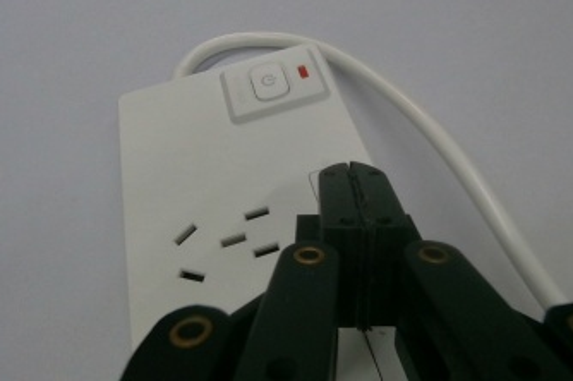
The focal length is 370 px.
Q1. In the real world, how wide is the power button?
A1. 13 mm

Q2. Work out how far the power button at pixel (270,83) is from the white power strip at pixel (227,150).
A2. 32 mm

Q3. What's the z-distance of the white power strip from the camera?
A3. 133 mm

Q4. What's the depth of the power button in this frame?
A4. 144 mm

